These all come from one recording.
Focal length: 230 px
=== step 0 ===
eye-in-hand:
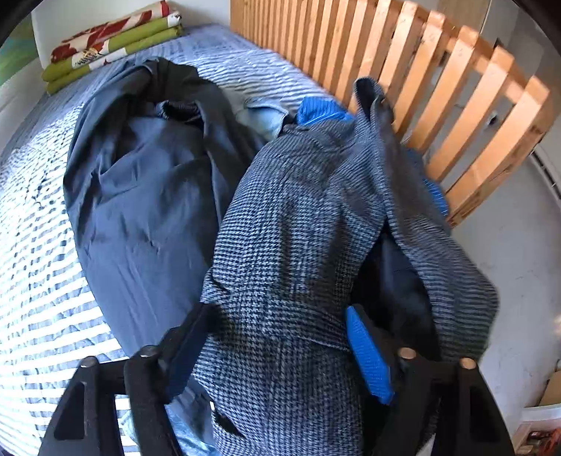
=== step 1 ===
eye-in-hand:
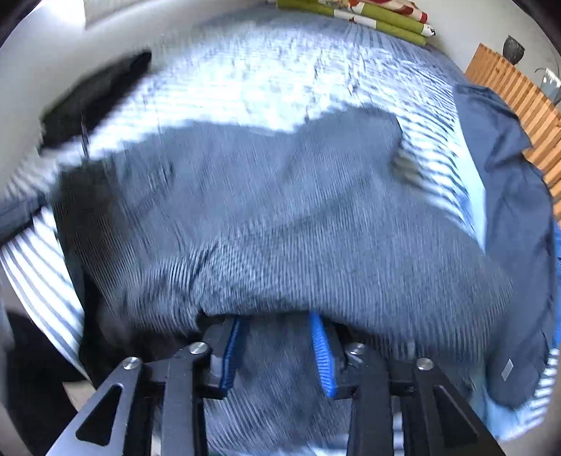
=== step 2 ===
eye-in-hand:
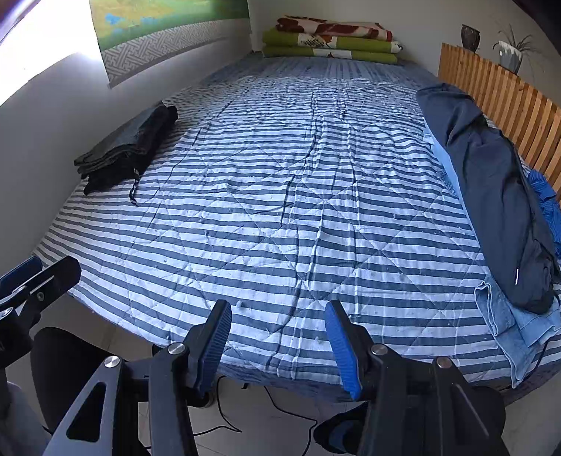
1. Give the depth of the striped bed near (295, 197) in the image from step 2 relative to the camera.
It's 33.3 centimeters away.
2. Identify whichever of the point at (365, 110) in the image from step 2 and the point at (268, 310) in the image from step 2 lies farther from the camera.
The more distant is the point at (365, 110) in the image from step 2.
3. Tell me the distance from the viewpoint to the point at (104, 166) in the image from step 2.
Roughly 43.1 centimeters.
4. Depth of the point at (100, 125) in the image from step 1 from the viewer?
That's 30.5 centimeters.
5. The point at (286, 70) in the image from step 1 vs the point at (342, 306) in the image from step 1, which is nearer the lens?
That would be the point at (342, 306) in the image from step 1.
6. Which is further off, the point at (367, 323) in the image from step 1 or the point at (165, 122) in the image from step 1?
It's the point at (165, 122) in the image from step 1.
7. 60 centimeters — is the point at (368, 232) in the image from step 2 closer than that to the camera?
yes
